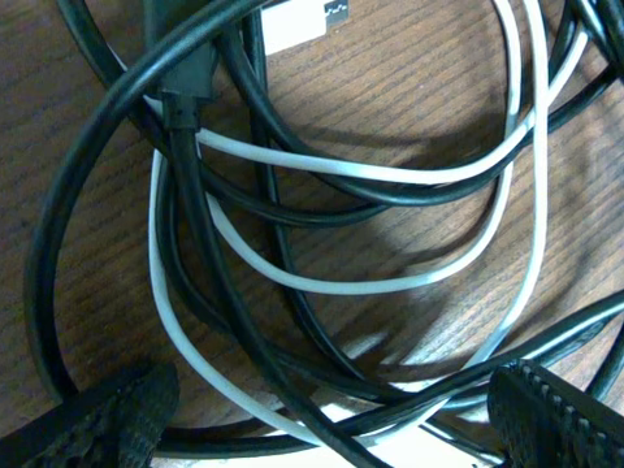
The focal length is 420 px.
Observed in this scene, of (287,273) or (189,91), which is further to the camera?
(287,273)

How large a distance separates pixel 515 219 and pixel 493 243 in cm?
1.1

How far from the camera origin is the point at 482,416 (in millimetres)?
125

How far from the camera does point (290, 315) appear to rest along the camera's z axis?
10.8cm

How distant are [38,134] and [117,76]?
0.070 feet

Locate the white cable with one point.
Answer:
(489, 161)

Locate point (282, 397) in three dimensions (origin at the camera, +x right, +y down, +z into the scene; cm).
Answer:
(-0.6, 3.5, 9.2)

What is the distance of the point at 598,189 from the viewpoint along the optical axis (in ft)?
0.434

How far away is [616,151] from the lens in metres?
0.134

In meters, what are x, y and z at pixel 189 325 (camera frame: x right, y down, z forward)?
(-0.029, 0.022, 0.102)

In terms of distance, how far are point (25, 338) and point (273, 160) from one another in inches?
2.58

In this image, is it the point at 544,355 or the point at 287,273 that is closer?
the point at 287,273

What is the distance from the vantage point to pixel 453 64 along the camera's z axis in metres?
0.115

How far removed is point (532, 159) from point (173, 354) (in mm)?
114

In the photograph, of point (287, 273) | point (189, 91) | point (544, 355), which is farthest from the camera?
point (544, 355)

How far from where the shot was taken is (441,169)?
10.1 centimetres

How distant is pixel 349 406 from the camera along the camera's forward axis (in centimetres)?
11.3

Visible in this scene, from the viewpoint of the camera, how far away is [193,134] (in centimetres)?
8.2
